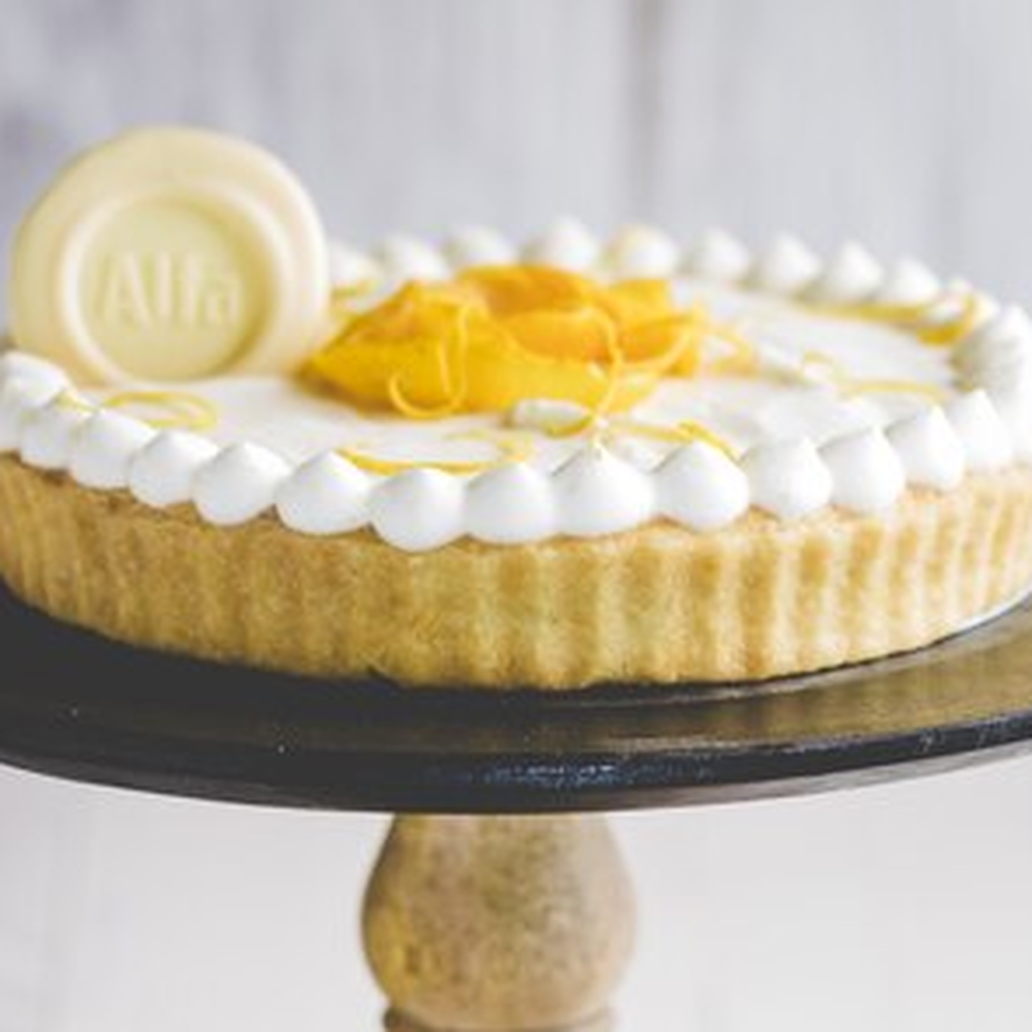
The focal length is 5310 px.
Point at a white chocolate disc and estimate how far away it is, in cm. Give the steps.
Pixel: (169, 260)
Edge pixels: (12, 271), (327, 253)
Size in the image = √((327 − 12)² + (271 − 253)²) = 316 px
Actual size ≈ 7.0 cm
Distance = focal length × actual size ÷ size in the image = 5310 × 7.0 ÷ 316 = 117.6 cm
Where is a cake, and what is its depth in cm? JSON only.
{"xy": [498, 435], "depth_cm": 111.5}
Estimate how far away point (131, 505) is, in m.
1.095
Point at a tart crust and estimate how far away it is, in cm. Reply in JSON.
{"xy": [519, 589], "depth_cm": 106.8}
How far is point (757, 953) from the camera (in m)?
1.512
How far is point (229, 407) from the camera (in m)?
1.153
